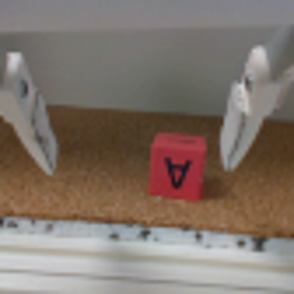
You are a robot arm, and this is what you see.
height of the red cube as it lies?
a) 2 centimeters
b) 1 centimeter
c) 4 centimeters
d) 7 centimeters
c) 4 centimeters
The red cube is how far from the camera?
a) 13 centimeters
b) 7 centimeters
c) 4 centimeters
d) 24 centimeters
d) 24 centimeters
